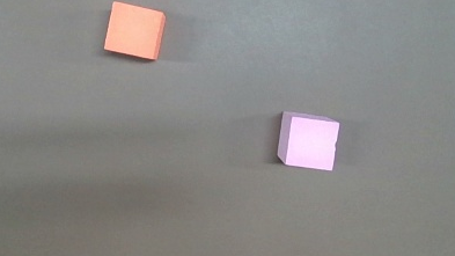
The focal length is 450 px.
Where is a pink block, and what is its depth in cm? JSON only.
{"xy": [308, 140], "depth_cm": 55.6}
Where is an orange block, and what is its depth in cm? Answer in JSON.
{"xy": [136, 31], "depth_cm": 54.6}
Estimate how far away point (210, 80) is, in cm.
60.9
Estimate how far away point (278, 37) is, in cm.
60.0
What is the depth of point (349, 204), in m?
0.62
